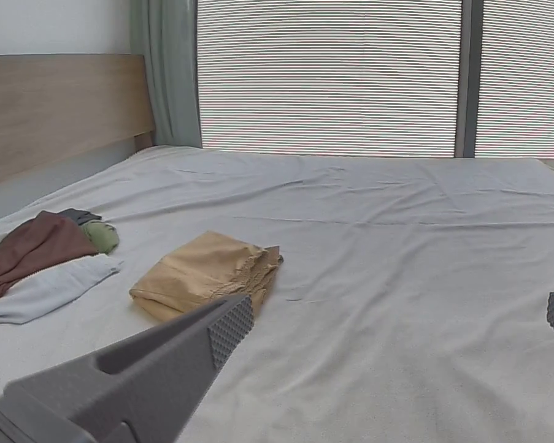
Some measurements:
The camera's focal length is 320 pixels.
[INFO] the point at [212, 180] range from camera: 1223 mm
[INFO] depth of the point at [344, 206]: 934 mm
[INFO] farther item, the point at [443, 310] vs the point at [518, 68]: the point at [518, 68]
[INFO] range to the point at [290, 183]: 1131 mm
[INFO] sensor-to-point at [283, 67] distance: 1461 mm
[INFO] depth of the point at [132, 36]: 1508 mm
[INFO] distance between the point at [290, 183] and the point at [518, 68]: 1151 mm
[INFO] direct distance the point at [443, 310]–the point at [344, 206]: 487 mm
